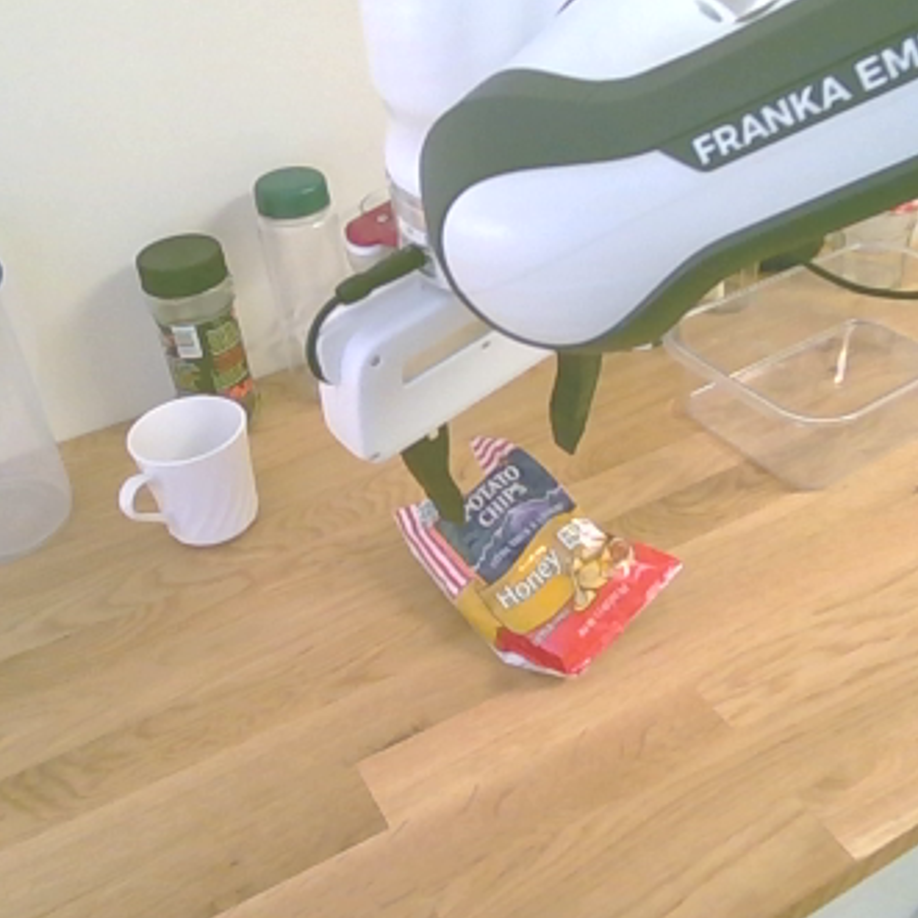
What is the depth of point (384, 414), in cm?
51.3
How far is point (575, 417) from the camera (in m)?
0.637
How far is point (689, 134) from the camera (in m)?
0.299
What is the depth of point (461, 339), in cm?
52.4
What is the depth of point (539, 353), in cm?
56.7
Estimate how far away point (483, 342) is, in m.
0.532
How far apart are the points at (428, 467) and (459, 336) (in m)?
0.090
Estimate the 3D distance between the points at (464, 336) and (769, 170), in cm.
24.6
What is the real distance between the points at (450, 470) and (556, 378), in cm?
8.9
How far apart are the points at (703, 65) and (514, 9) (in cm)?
13.1
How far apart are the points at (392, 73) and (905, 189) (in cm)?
21.8
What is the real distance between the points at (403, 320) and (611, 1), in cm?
17.2
